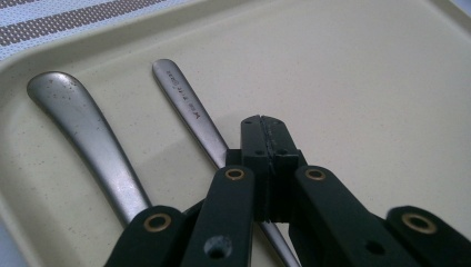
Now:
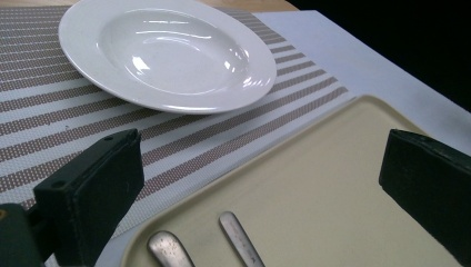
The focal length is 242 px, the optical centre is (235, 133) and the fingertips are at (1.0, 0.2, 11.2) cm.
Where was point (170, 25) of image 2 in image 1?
out of view
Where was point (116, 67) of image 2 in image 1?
out of view
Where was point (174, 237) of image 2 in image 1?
[74, 80]
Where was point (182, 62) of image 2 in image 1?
out of view
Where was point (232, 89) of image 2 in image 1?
out of view
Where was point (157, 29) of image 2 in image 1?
out of view
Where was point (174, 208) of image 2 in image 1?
[73, 42]
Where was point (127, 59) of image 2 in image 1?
out of view
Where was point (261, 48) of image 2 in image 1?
out of view
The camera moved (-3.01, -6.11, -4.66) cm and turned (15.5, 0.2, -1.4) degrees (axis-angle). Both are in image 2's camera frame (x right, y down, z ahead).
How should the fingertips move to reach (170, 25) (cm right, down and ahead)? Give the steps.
Match in image 1: out of view, so can't triangulate
Depth by eye ≈ 30.0 cm
Right of the camera ≈ -8.1 cm
Down from the camera ≈ -13.6 cm
From the fingertips = (right, down, depth) − fingertips = (-8.1, -13.6, 30.0) − (1.0, 0.2, 11.2) = (-9.1, -13.8, 18.8) cm
Between the fingers? no
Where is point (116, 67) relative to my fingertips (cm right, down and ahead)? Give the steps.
Match in image 1: out of view, so can't triangulate
Depth by eye ≈ 20.7 cm
Right of the camera = (x − centre x) × depth / focal length = (116 − 235) × 20.7 / 242 = -10.2 cm
Down from the camera = (y − centre y) × depth / focal length = (67 − 133) × 20.7 / 242 = -5.6 cm
From the fingertips = (right, down, depth) − fingertips = (-10.2, -5.6, 20.7) − (1.0, 0.2, 11.2) = (-11.2, -5.8, 9.5) cm
Between the fingers? no
